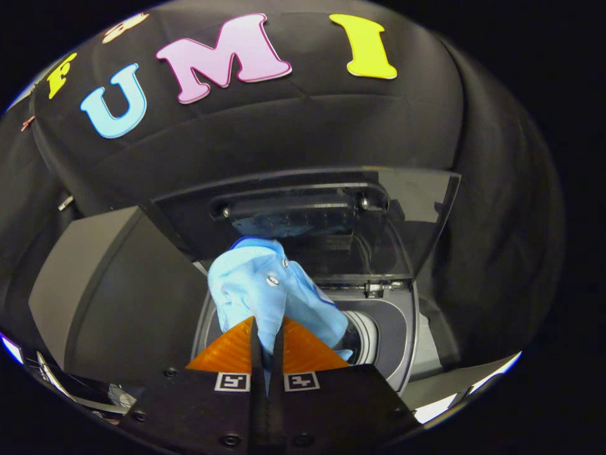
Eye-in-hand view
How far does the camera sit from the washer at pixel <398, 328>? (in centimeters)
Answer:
27.1 cm or so.
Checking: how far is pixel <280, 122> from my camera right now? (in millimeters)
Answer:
Close to 563 mm.
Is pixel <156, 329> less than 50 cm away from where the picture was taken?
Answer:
yes
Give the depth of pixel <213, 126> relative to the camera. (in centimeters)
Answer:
About 54.1 cm.
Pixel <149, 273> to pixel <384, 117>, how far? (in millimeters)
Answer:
About 784 mm apart.
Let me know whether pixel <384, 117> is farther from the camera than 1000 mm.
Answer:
no
